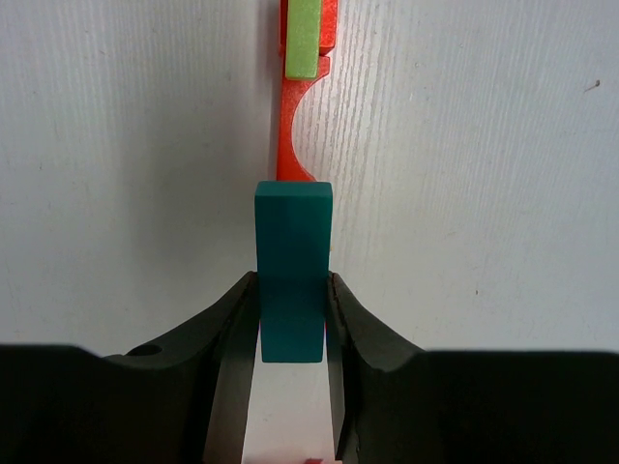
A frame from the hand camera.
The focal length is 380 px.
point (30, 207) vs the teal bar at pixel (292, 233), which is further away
Point (30, 207)
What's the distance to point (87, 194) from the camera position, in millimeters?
227 millimeters
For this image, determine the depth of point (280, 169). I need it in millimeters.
209 millimeters
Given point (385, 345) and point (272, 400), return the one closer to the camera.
Point (385, 345)
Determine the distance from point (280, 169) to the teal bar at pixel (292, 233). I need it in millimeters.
91 millimeters
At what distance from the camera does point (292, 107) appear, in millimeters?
198 millimeters
